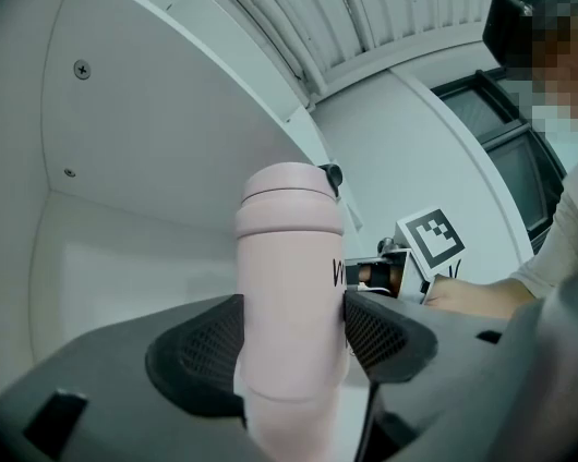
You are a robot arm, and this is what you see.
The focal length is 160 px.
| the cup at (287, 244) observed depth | 8.4 cm |
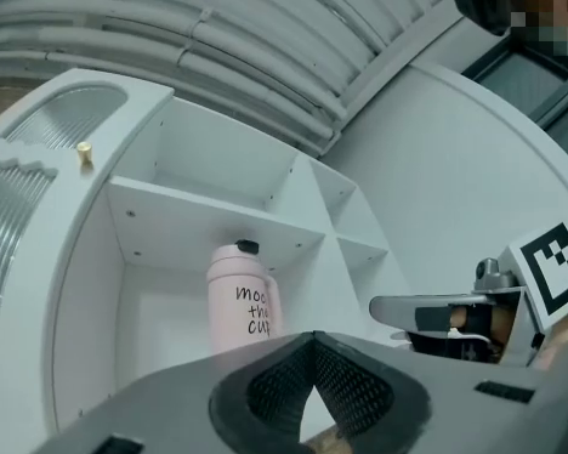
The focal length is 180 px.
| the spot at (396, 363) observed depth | 5.6 cm |
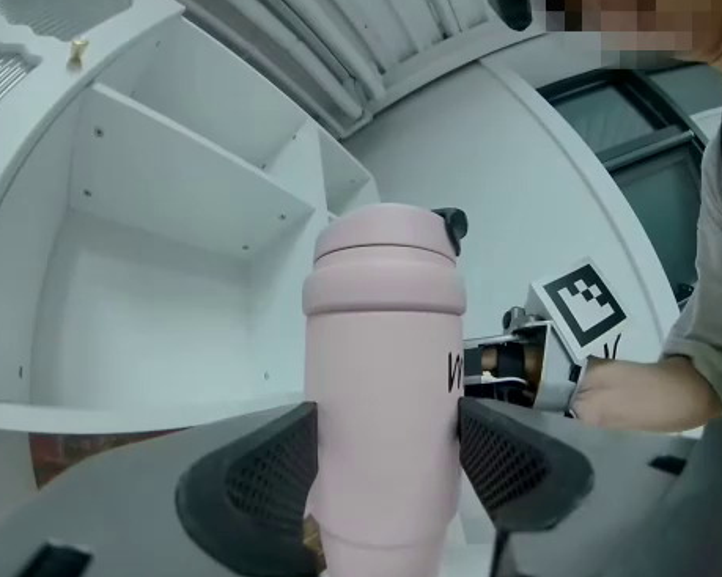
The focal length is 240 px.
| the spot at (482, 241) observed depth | 82.5 cm |
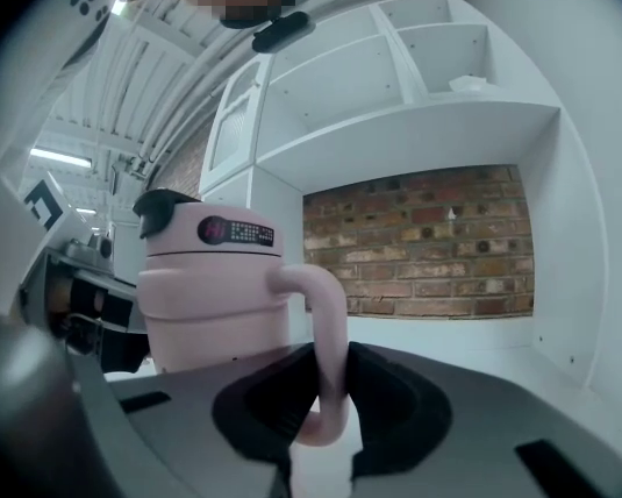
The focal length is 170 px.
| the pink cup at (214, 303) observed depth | 8.9 cm |
